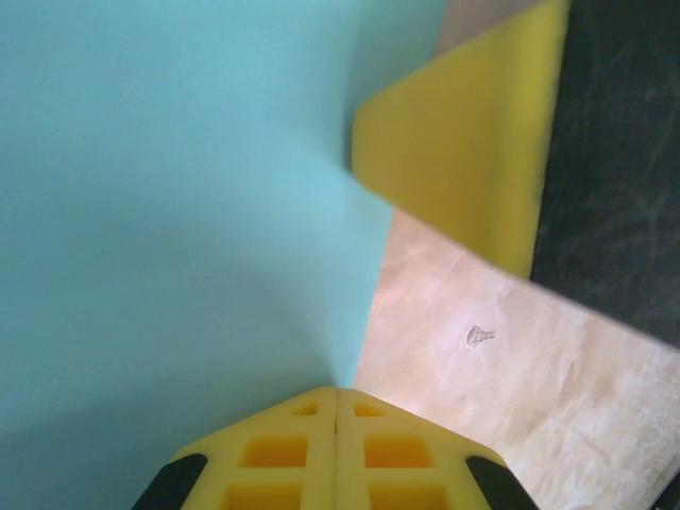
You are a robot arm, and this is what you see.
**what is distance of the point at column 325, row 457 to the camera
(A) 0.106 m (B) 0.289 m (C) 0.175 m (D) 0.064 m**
D

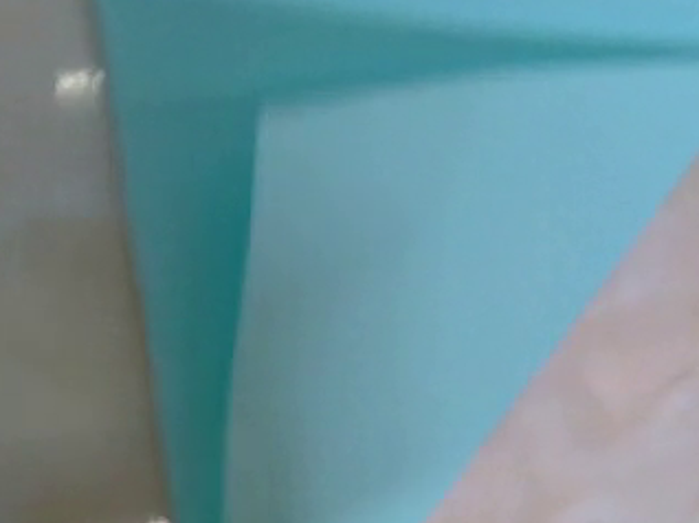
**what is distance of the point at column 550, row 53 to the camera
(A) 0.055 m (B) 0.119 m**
B

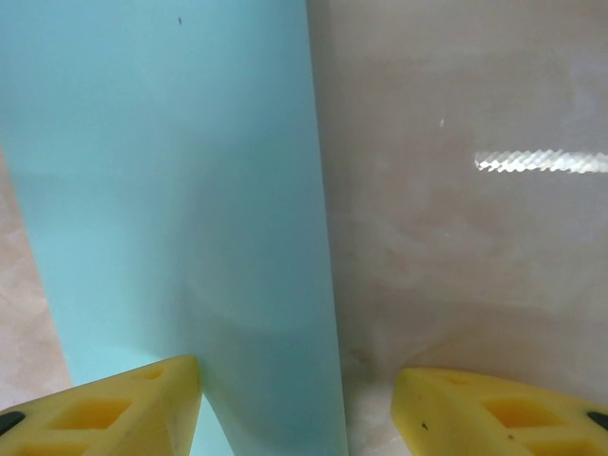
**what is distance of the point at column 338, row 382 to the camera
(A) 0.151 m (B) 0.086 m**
B

